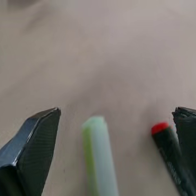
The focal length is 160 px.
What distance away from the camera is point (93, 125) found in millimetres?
138

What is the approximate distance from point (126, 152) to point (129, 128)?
0.022 m

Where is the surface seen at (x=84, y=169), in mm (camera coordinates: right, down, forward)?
(-10, 53, 119)

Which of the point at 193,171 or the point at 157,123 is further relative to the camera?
the point at 157,123

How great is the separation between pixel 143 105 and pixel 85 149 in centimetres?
6.9

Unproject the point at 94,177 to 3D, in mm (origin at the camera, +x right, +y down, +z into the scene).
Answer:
(-2, 59, 118)

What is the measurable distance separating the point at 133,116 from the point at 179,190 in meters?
0.066

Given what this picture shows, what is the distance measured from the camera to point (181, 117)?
8.9 centimetres

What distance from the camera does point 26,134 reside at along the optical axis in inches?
2.57

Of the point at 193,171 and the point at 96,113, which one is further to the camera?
the point at 96,113

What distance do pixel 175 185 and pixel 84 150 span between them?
0.074 m

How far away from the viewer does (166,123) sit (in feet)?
0.467

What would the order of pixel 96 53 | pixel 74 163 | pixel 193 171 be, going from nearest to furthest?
1. pixel 193 171
2. pixel 74 163
3. pixel 96 53

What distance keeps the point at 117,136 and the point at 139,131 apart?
0.82 inches

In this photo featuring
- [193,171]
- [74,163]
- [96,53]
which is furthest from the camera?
[96,53]

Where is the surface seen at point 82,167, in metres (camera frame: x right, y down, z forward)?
(-0.011, 0.052, 0.119)

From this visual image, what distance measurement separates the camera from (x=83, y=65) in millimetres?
168

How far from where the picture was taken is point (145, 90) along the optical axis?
0.533ft

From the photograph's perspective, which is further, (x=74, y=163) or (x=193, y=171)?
(x=74, y=163)

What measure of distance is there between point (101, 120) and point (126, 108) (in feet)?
0.091

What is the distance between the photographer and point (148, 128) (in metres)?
0.143

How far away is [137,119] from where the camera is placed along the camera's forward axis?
14.7 cm

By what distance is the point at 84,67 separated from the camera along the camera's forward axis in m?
0.167
